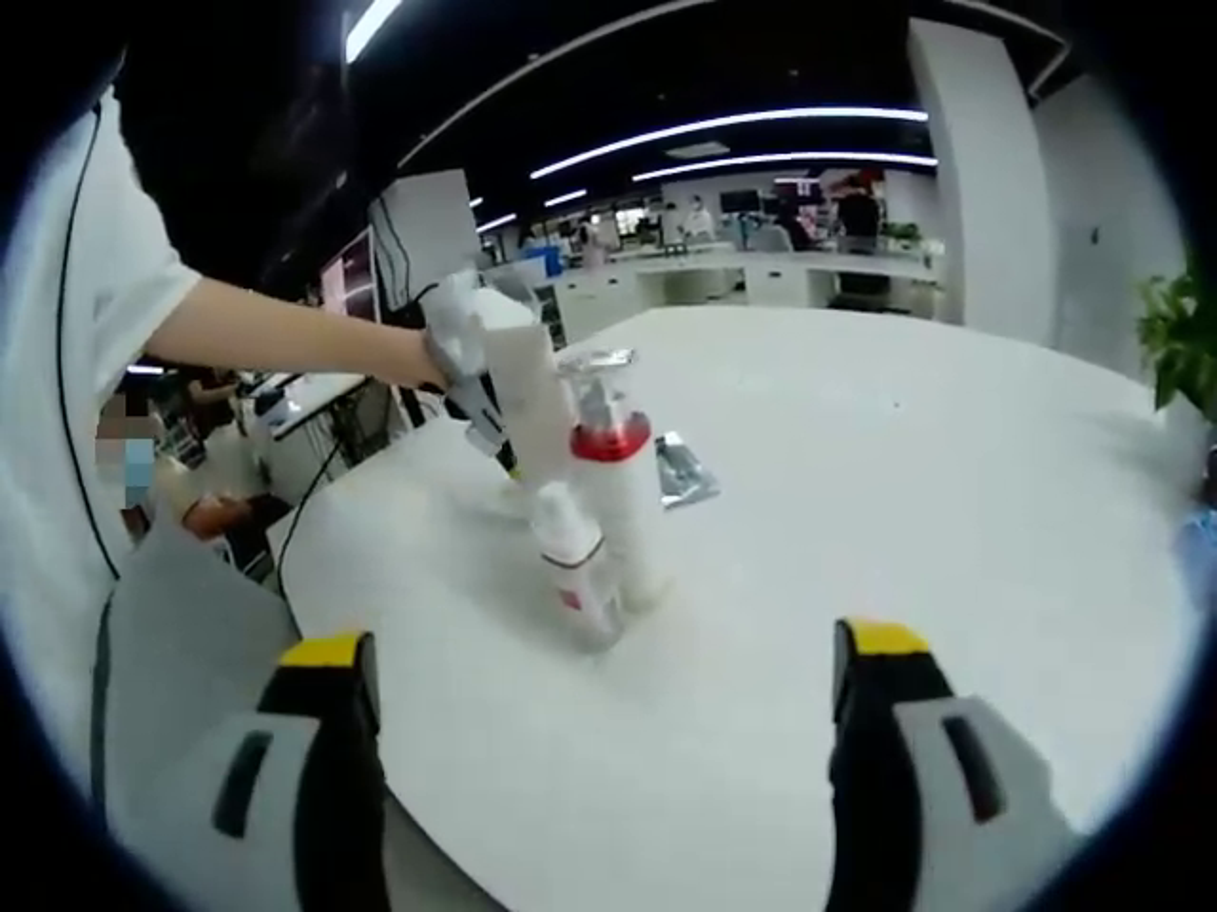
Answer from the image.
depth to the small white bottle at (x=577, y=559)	0.19 m
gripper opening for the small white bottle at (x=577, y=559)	0.03 m
